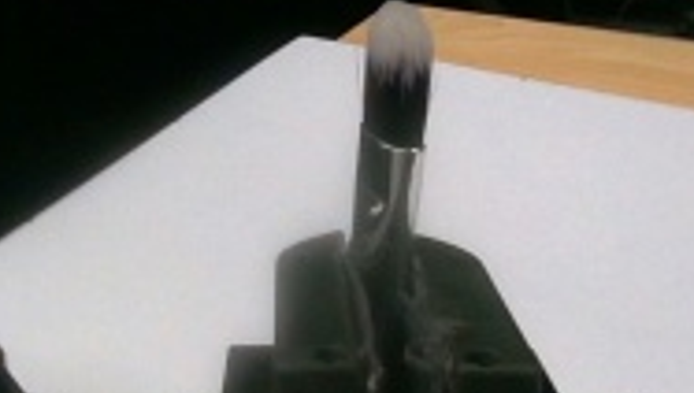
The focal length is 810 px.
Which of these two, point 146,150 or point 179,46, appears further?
point 179,46

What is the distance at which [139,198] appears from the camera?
1.623 ft

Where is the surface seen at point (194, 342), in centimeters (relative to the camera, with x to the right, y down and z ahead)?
(-7.2, 6.9, 37.4)

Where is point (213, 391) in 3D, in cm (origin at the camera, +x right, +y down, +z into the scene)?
(-5.9, 8.5, 34.4)

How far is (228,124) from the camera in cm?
54.4

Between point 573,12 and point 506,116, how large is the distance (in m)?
1.166

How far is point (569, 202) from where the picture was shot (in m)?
0.393

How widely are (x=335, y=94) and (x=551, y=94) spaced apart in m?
0.140

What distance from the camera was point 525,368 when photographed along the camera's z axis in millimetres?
77

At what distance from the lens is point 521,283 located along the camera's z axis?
1.166 ft

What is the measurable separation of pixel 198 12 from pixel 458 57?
2.552 ft

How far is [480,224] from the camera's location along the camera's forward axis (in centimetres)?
39.6

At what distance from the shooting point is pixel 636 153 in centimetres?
41.1

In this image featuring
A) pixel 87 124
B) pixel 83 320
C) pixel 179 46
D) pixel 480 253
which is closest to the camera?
pixel 480 253

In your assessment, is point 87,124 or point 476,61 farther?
point 87,124

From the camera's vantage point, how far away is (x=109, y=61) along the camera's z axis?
1.127m

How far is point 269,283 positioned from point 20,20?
0.741 m
